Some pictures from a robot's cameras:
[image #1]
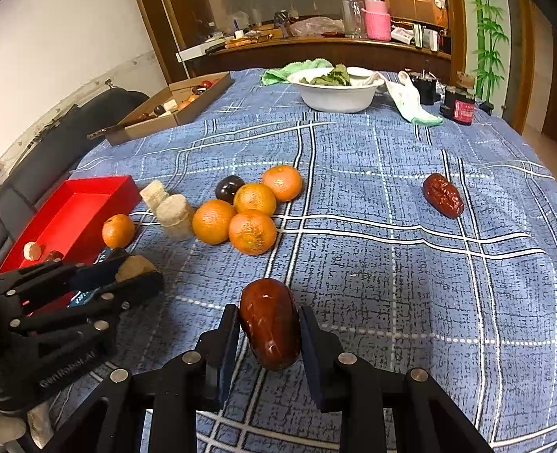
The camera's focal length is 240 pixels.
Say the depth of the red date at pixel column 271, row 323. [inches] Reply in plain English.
From where the picture was taken, the red date at pixel column 271, row 323 is about 3.9 inches away.
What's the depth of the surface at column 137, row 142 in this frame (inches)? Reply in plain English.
The camera sees the surface at column 137, row 142 at a depth of 15.3 inches.
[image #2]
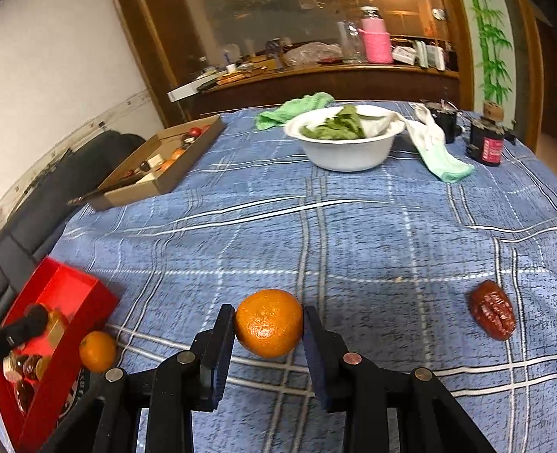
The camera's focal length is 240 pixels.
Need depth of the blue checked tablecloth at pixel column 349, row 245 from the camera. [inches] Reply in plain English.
The blue checked tablecloth at pixel column 349, row 245 is at a depth of 7.5 inches.
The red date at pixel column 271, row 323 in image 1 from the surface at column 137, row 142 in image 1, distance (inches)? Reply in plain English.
A string stretched from the red date at pixel column 271, row 323 in image 1 to the surface at column 137, row 142 in image 1 would measure 17.5 inches.
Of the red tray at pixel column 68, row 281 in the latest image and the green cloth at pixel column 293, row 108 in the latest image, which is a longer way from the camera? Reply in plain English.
In terms of distance to the camera, between the red tray at pixel column 68, row 281 in the latest image and the green cloth at pixel column 293, row 108 in the latest image the larger belongs to the green cloth.
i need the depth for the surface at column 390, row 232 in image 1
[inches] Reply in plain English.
Seen from the camera, the surface at column 390, row 232 in image 1 lies at a depth of 6.8 inches.
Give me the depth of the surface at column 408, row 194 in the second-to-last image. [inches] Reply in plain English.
The estimated depth of the surface at column 408, row 194 in the second-to-last image from the camera is 7.7 inches.
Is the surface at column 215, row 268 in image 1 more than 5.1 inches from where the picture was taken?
yes
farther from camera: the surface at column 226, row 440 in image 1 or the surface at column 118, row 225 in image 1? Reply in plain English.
Of the two, the surface at column 226, row 440 in image 1 and the surface at column 118, row 225 in image 1, the farther is the surface at column 118, row 225 in image 1.
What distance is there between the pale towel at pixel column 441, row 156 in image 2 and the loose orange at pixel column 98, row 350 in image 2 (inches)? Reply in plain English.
A string stretched from the pale towel at pixel column 441, row 156 in image 2 to the loose orange at pixel column 98, row 350 in image 2 would measure 16.0 inches.
